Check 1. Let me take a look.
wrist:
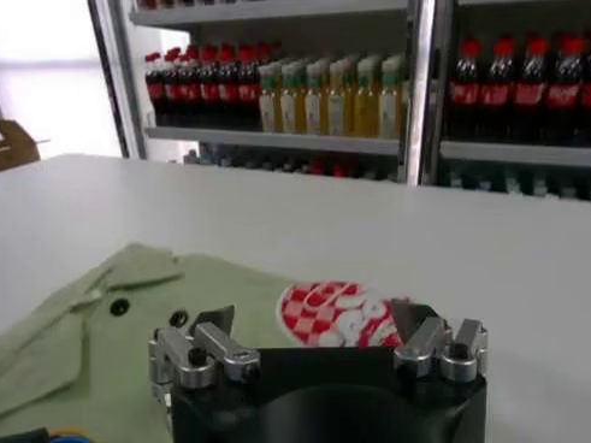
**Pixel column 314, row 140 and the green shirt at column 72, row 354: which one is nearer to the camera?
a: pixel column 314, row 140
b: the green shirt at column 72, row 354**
b

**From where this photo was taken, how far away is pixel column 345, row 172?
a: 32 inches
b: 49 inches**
b

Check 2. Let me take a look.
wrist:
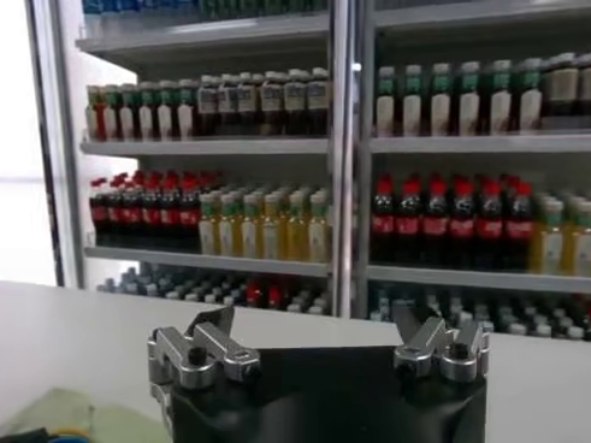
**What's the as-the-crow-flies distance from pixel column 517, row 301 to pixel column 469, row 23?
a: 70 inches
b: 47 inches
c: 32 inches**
c

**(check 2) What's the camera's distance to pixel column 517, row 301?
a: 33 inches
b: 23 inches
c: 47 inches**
c

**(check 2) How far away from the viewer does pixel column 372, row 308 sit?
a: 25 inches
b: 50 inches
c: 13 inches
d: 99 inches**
b

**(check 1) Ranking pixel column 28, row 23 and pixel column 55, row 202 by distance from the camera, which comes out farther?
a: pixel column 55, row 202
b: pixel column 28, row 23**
b

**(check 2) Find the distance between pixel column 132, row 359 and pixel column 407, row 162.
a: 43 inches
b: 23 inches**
a

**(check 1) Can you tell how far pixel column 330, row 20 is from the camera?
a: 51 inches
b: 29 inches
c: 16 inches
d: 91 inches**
a

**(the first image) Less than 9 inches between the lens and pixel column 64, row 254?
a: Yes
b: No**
b

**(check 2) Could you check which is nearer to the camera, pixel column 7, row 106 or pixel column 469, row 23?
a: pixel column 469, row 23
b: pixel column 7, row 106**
a

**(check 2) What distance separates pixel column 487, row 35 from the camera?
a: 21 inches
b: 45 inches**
b

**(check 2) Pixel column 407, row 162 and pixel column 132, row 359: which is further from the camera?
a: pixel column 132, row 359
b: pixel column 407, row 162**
b

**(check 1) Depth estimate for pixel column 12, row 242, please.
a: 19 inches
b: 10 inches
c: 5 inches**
a

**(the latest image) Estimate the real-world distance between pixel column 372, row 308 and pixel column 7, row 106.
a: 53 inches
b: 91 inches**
b

